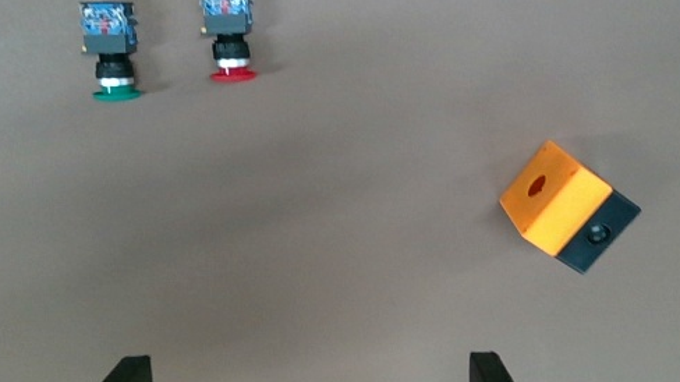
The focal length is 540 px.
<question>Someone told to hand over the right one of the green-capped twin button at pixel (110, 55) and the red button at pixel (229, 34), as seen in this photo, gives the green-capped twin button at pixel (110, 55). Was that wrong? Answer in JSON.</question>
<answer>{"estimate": "yes"}</answer>
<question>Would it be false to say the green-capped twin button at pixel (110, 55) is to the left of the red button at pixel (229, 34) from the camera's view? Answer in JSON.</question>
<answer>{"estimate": "no"}</answer>
